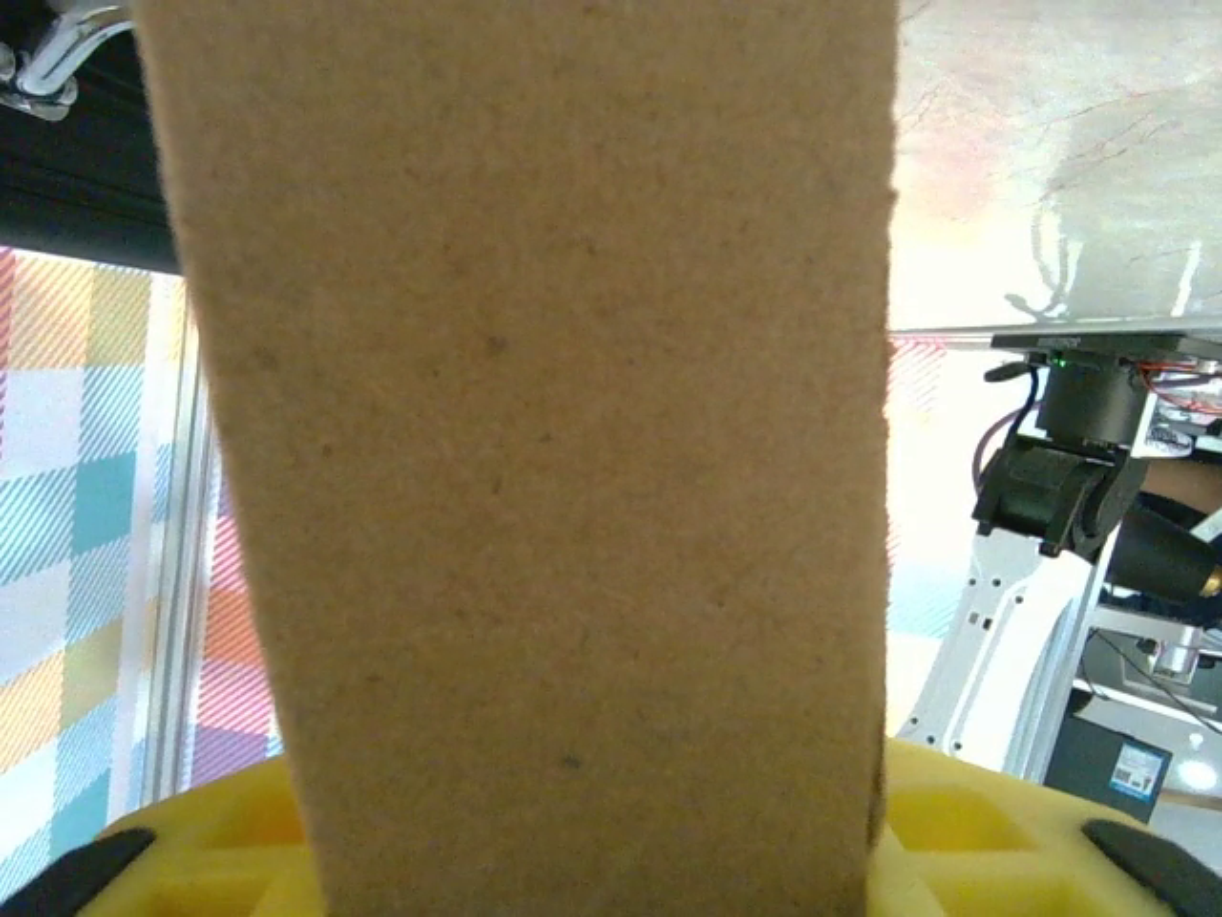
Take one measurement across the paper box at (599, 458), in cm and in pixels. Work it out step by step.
Real size ≈ 4.8 cm
Edge pixels: (224, 458), (884, 458)
Size in the image = 884 - 224 = 660 px
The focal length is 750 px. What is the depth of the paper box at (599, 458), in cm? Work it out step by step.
Distance = focal length * real size / size in the image = 750 * 4.8 / 660 = 5.5 cm
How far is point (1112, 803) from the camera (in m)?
0.998
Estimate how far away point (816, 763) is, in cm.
6.0
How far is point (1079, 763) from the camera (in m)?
1.001
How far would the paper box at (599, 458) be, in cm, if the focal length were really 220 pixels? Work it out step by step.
Distance = focal length * real size / size in the image = 220 * 4.8 / 660 = 1.6 cm
